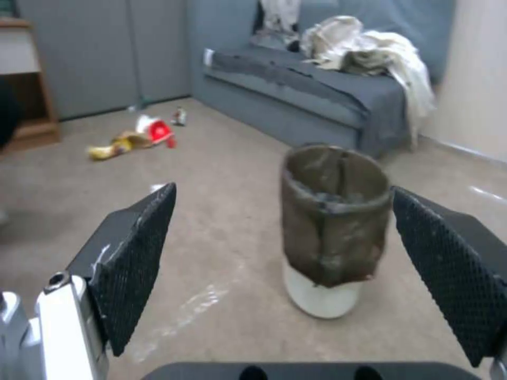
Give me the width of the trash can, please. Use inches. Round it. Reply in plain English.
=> About 8 inches, judging by the image.
